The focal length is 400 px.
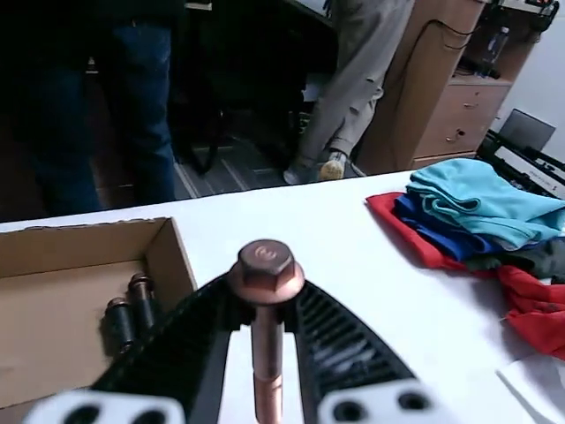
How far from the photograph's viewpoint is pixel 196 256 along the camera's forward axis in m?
0.415

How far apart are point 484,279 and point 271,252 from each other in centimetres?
44.0

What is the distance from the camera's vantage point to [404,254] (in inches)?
19.22

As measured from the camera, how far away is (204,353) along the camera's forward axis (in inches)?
3.61

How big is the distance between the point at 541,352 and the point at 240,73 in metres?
1.505

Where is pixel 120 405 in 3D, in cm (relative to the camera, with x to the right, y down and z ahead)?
(-2.9, 3.5, 7.2)

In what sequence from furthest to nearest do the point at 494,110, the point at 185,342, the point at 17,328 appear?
the point at 494,110
the point at 17,328
the point at 185,342

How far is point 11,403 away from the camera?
10.52 inches

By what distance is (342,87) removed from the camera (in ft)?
5.209

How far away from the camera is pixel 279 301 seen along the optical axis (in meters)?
0.115

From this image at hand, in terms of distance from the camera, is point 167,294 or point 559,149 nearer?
point 167,294

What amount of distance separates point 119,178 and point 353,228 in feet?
2.803

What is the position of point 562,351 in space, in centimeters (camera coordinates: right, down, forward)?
(25.9, 12.8, 36.7)

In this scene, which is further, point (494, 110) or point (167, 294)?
point (494, 110)

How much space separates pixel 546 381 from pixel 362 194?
307 mm

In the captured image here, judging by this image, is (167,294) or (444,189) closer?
(167,294)

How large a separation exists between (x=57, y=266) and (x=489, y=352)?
416mm

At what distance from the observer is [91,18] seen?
0.668 meters

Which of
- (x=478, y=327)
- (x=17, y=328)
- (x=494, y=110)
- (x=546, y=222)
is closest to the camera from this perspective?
(x=17, y=328)

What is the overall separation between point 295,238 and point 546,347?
0.881ft

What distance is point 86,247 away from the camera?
1.180 ft

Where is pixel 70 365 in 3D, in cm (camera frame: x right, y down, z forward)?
(-15.7, 11.4, 29.7)

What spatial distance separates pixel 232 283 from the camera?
11.8cm
